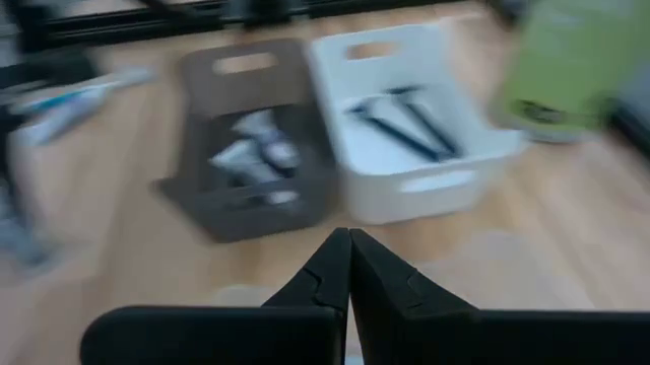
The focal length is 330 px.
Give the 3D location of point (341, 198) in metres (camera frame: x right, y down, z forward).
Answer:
(0.019, 0.013, 0.315)

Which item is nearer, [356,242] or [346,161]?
[356,242]

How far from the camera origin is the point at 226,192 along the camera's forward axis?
0.228m

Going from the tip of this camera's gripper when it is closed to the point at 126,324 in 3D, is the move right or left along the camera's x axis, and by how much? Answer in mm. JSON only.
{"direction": "left", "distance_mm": 30}

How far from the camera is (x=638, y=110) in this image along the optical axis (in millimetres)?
343

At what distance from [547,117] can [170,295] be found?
1.259 ft

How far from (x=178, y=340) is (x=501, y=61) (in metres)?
0.514

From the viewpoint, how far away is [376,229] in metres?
0.293

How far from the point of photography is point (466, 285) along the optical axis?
0.258 meters

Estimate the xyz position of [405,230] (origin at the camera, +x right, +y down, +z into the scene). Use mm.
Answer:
(74, 41, 291)

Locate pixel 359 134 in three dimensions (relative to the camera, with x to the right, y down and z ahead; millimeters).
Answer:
(40, -55, 362)

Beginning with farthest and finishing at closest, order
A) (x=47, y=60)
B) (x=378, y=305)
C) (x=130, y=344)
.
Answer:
1. (x=47, y=60)
2. (x=378, y=305)
3. (x=130, y=344)

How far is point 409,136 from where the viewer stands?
13.85 inches

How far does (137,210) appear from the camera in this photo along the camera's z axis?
0.319m

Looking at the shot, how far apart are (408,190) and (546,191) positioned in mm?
159

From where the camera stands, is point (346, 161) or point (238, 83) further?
point (238, 83)

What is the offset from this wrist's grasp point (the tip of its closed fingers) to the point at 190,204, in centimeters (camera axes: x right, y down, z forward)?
(-10.2, -0.5, 12.0)

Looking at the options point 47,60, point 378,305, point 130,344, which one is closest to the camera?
point 130,344

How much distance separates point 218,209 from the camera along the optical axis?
0.788 feet

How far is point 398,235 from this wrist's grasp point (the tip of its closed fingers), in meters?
0.189

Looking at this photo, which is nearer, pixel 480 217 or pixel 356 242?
pixel 356 242

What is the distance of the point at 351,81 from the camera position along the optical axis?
38.1cm

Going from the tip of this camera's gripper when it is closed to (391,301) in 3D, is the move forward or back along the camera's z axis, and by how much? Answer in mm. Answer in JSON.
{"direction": "back", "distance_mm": 48}

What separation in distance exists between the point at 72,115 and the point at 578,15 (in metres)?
0.530

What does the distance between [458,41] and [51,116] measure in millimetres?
558

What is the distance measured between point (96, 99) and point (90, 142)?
77mm

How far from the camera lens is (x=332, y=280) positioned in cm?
6.9
